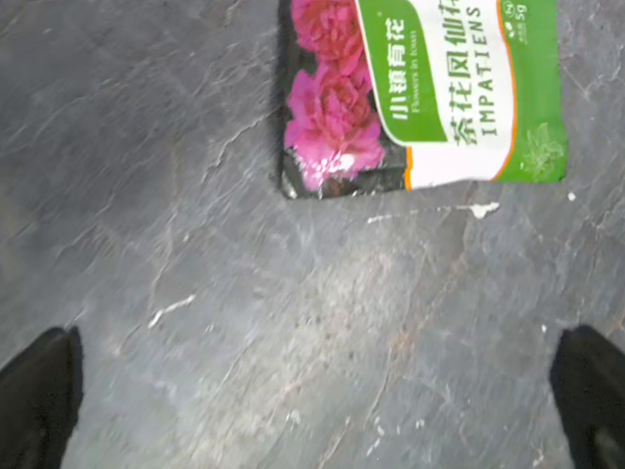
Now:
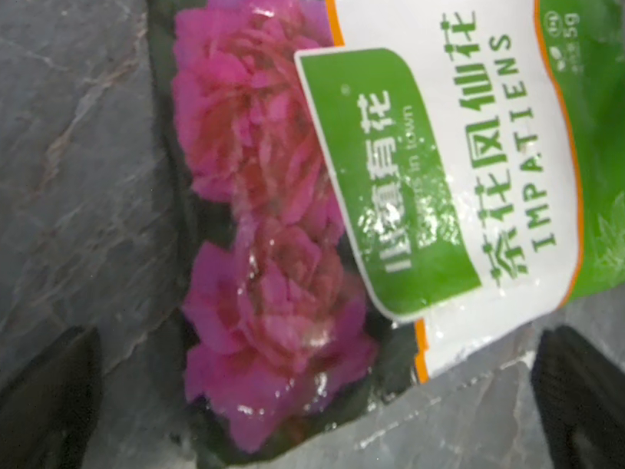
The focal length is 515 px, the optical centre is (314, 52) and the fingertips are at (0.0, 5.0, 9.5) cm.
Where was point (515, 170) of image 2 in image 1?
[475, 85]
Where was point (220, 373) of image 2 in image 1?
[303, 137]
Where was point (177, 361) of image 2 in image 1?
[280, 129]
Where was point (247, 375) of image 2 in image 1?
[316, 143]
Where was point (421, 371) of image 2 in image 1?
[407, 182]
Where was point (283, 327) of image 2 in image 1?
[336, 124]
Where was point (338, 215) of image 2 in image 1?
[369, 78]
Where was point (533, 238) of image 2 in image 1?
[482, 127]
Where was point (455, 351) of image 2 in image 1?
[429, 179]
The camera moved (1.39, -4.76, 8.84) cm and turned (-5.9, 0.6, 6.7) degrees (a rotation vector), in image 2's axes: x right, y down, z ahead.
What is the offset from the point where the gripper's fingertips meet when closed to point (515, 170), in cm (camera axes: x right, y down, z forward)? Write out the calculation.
Same point in image 1: (475, 85)
Lens distortion: small
Without the rotation = (475, 85) rotated by (5.9, -0.6, -6.7) degrees = (469, 13)
Shift in y = 13 - 170 = -157 px
Pixels from centre = 13 - 52 = -39 px
Depth = (focal length * move down - pixels from centre * move ahead) / shift = (515 * (-4.76) - (-39) * 8.84) / (-157) = (-2451.4 - (-344.76)) / (-157) = -2106.64 / (-157) = 13.4 cm
Right of the camera ~ 5.2 cm
Down from the camera ~ 2.9 cm
From the fingertips = (right, down, depth) - fingertips = (5.2, 2.9, 13.4) - (0.0, 5.0, 9.5) = (5.2, -2.1, 3.9) cm
If I closed now, would that point be between the fingertips? no
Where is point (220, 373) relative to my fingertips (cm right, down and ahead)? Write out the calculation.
Same point in image 1: (303, 137)
Lens distortion: small
Without the rotation = (303, 137) rotated by (5.9, -0.6, -6.7) degrees = (305, 84)
Shift in y = 84 - 373 = -289 px
Pixels from centre = 84 - 52 = 32 px
Depth = (focal length * move down - pixels from centre * move ahead) / shift = (515 * (-4.76) - 32 * 8.84) / (-289) = (-2451.4 - 282.88) / (-289) = -2734.28 / (-289) = 9.5 cm
Right of the camera ~ -1.7 cm
Down from the camera ~ 5.5 cm
From the fingertips = (right, down, depth) - fingertips = (-1.7, 5.5, 9.5) - (0.0, 5.0, 9.5) = (-1.7, 0.5, 0.0) cm
If I closed now, would that point be between the fingertips? yes
